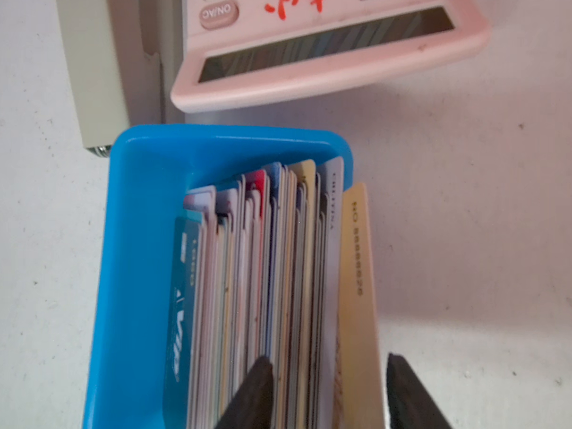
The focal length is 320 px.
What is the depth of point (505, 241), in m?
0.139
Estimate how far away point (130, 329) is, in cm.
12.1
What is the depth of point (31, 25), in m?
0.185
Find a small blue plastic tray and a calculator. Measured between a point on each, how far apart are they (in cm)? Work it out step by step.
Small blue plastic tray: at (165, 159), depth ≈ 12.8 cm
Calculator: at (329, 2), depth ≈ 13.1 cm
Offset across the image ≈ 9.0 cm
Depth offset = 13.1 − 12.8 = 0.3 cm
Total distance = √(offset across the image² + depth offset²) = √(9.0² + 0.3²) = 9.0 cm
